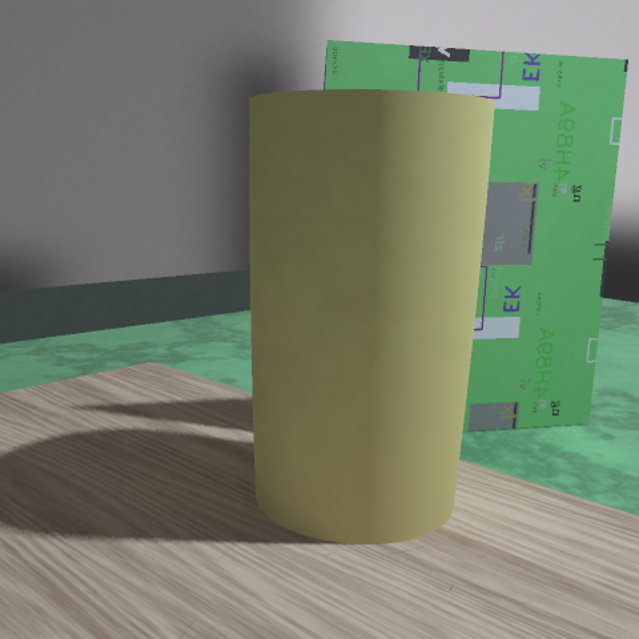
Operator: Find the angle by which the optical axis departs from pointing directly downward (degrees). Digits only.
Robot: 79
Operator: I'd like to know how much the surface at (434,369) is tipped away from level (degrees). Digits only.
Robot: 88
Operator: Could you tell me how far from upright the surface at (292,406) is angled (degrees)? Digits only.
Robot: 2
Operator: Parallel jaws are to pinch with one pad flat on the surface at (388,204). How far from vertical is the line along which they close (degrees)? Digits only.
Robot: 89
